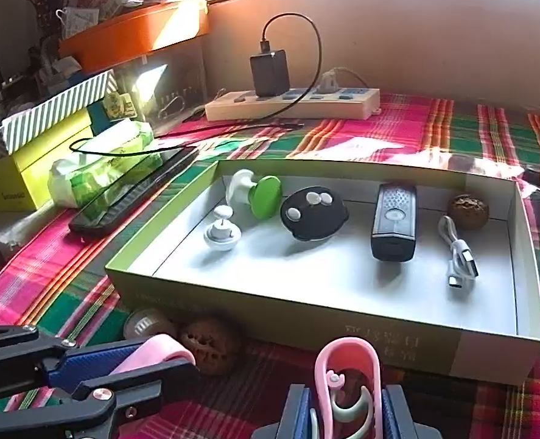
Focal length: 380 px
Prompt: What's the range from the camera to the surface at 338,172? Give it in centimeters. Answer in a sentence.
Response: The camera sees the surface at 338,172 at a depth of 28.3 cm.

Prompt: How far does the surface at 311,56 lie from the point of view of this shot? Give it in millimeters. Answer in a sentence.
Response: The camera sees the surface at 311,56 at a depth of 611 mm.

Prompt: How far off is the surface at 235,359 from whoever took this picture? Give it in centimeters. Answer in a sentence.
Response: Looking through the camera, the surface at 235,359 is about 17.8 cm away.

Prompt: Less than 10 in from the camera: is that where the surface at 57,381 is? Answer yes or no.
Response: Yes

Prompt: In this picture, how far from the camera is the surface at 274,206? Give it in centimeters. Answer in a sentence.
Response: The surface at 274,206 sits 29.4 cm from the camera.

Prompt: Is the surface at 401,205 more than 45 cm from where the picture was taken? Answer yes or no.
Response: No

